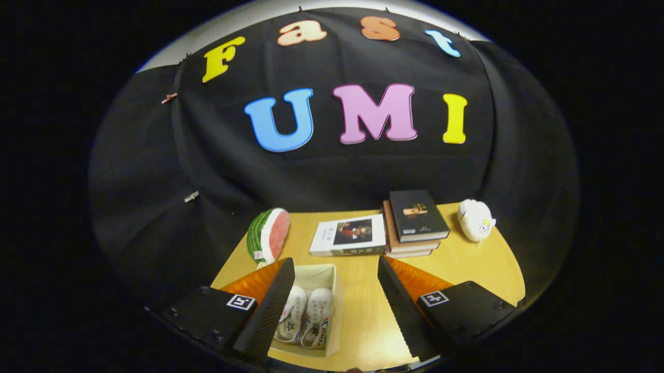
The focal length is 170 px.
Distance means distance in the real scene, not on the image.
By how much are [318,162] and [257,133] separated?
0.357m

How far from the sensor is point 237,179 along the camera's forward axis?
844 millimetres

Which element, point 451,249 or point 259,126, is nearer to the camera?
point 451,249

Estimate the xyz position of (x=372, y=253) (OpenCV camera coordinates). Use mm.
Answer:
(121, 231, 532)

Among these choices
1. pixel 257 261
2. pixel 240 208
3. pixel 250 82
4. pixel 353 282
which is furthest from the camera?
pixel 240 208

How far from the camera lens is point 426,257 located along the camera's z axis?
496 millimetres

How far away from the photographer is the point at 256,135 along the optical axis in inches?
28.84

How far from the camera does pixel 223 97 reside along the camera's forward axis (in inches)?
23.82

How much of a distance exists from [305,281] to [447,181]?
888 millimetres

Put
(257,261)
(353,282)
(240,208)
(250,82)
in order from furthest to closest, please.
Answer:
(240,208) > (250,82) > (257,261) > (353,282)

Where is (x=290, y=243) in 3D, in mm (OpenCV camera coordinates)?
(-196, 245, 679)

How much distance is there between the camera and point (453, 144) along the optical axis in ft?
2.302

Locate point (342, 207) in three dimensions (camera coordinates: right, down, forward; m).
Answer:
(0.032, 0.092, 0.916)

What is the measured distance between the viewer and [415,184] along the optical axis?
0.830 metres

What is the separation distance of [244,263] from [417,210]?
73.2 cm

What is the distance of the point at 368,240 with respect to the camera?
546 millimetres

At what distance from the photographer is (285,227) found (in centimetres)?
68.2

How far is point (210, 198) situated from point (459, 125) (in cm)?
153.6

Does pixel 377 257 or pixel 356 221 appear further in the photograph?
pixel 356 221

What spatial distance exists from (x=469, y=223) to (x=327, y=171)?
679 mm

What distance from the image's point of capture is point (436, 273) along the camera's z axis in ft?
1.383

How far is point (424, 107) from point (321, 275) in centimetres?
86.0

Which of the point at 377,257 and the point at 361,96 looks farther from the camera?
the point at 361,96
